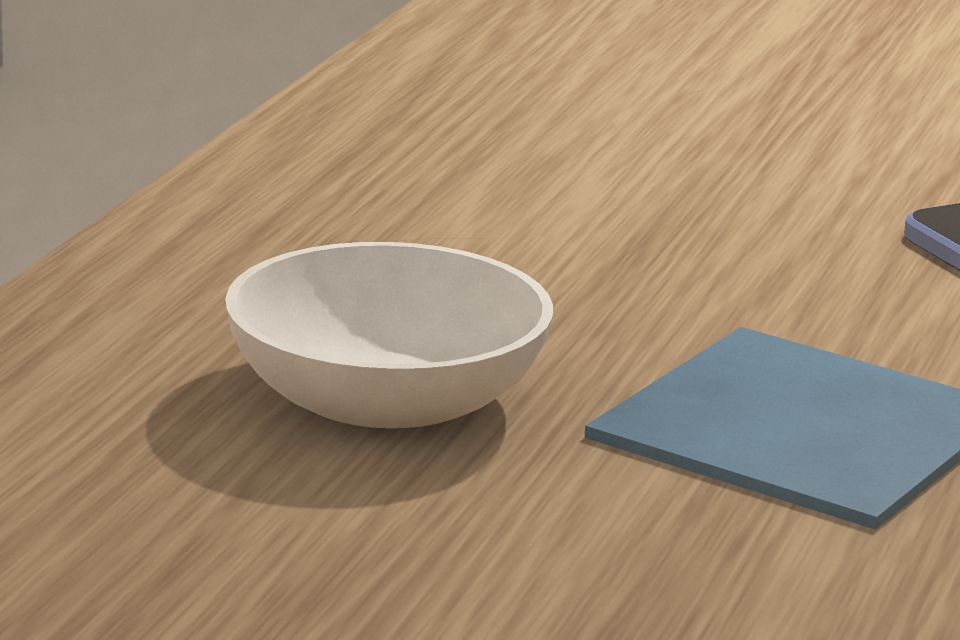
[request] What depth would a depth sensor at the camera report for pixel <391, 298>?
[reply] 83.1 cm
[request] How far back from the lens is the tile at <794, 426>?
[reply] 78.7 cm
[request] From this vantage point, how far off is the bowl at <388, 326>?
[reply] 82.8 cm
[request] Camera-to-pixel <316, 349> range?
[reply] 81.7 cm
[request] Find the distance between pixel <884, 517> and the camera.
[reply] 74.3 cm
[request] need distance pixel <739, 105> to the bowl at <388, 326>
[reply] 27.1 cm
